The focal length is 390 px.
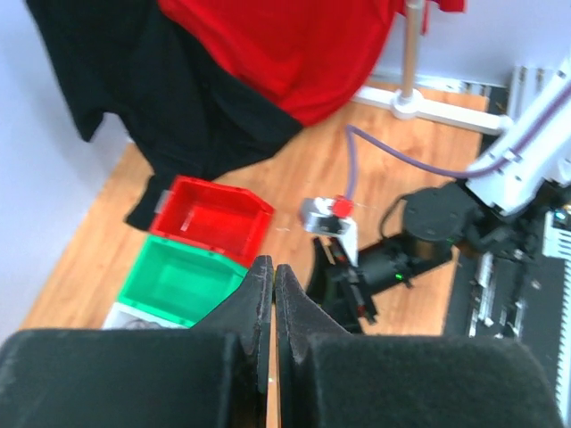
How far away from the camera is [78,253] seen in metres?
0.75

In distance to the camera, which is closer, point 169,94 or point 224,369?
point 224,369

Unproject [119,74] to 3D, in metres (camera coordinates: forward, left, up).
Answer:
(0.584, 0.256, 0.215)

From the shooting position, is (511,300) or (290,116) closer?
(511,300)

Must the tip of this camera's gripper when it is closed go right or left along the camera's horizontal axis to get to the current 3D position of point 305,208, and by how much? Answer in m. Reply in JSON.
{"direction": "right", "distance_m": 0.026}

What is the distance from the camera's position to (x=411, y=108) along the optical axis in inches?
29.22

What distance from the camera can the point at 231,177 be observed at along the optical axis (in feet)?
2.52

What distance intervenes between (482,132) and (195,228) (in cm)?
56.5

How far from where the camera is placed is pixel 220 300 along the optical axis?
0.66 meters

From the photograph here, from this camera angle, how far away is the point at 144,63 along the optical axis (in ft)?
1.95

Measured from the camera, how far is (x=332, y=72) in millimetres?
709

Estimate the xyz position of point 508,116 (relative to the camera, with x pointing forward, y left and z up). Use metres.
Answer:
(0.724, -0.416, 0.182)

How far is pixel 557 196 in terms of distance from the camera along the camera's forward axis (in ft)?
1.68

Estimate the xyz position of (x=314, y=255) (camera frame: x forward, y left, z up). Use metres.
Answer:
(0.467, -0.035, -0.050)

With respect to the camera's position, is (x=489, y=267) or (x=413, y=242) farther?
(x=489, y=267)

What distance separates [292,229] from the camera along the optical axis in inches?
27.45

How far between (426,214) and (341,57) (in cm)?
41.0

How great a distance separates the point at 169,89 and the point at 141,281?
1.071 ft

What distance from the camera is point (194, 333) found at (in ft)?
0.11

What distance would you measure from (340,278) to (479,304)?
0.31 metres

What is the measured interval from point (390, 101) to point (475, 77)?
0.22 metres

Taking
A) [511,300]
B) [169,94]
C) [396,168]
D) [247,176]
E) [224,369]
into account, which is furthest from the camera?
[247,176]

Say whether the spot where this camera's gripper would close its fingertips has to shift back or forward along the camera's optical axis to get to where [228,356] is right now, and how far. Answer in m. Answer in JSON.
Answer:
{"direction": "back", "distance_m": 0.115}

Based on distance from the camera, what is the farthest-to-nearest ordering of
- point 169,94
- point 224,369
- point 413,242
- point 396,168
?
point 396,168
point 169,94
point 413,242
point 224,369

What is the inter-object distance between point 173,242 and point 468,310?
0.48 meters

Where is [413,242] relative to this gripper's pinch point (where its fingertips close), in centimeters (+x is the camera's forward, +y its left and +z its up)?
(24.4, -13.4, -0.8)

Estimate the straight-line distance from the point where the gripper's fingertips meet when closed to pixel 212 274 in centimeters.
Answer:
55.3
